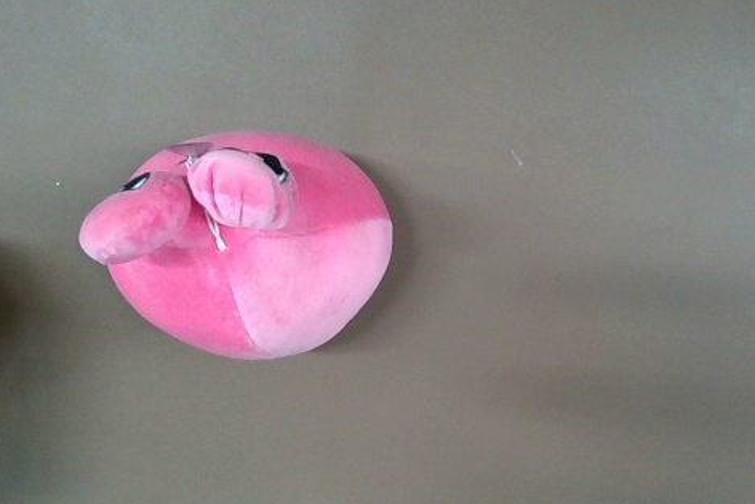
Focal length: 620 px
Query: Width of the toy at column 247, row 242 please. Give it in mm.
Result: Maybe 166mm.
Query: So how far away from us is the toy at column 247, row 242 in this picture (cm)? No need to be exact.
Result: It's about 35cm away.
